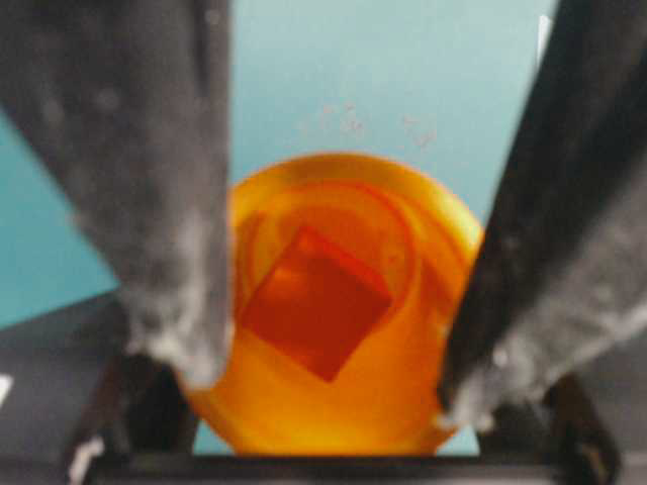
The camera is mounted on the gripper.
**What's the depth to the spot at x=44, y=271? Tell me briefly.**
Seen from the camera, the spot at x=44, y=271 lies at a depth of 253 mm.

**What is the distance between the camera and the spot at x=396, y=89? Tell me briefly.**
In camera coordinates, the spot at x=396, y=89 has a depth of 263 mm.

**What's the depth of the spot at x=431, y=50 in this frame? Tell me briefly.**
Looking through the camera, the spot at x=431, y=50 is about 264 mm away.

**Let me know the depth of the spot at x=366, y=135. Tell me briefly.**
The spot at x=366, y=135 sits 261 mm from the camera.

**Can you tell how far the spot at x=499, y=61 is from the camera? Tell me briefly.**
The spot at x=499, y=61 appears at a camera distance of 264 mm.

